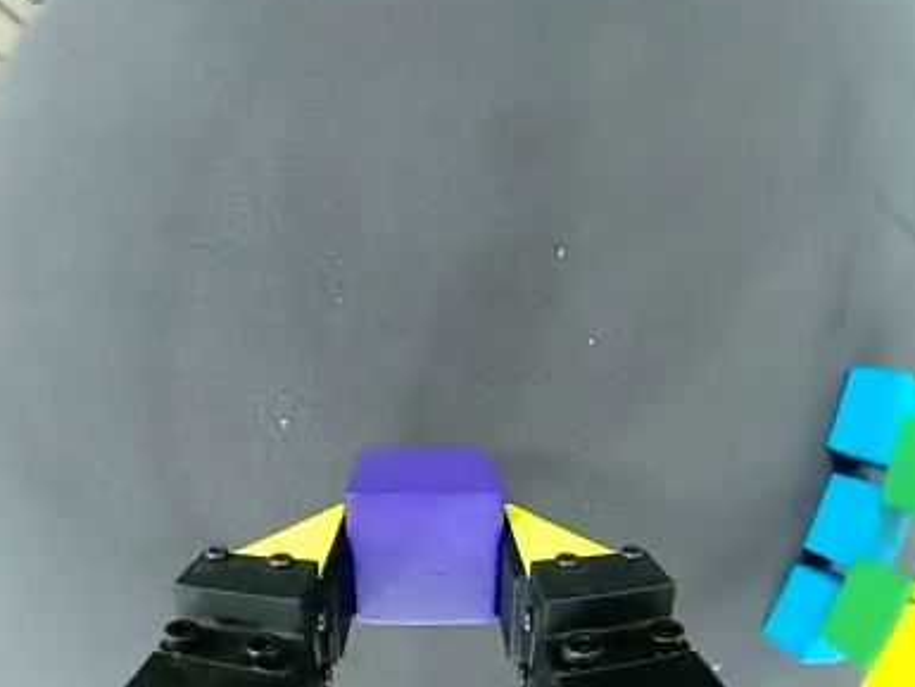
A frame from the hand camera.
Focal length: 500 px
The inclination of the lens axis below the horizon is 85°.
